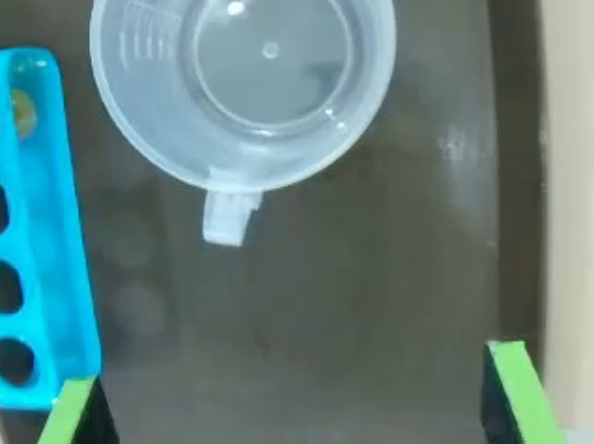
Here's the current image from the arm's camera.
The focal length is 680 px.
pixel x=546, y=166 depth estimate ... 11.5 inches
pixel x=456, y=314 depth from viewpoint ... 13.3 inches
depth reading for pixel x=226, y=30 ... 12.2 inches
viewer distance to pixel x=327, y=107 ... 12.3 inches
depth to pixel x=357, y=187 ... 12.8 inches
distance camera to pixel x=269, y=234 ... 13.1 inches
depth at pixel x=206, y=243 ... 13.2 inches
